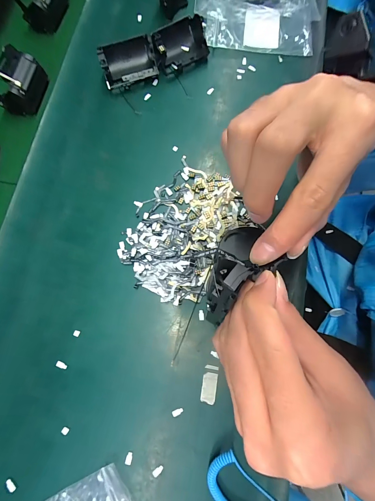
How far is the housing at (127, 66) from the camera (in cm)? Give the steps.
Edges: (102, 70), (155, 55)
True size ≈ 7.3 cm
Size in pixels = √((155 - 102)² + (70 - 55)²) = 55 px
Focal length ≈ 250 px
Distance = focal length · true size / size in pixels = 250 · 7.3 / 55 = 33.2 cm
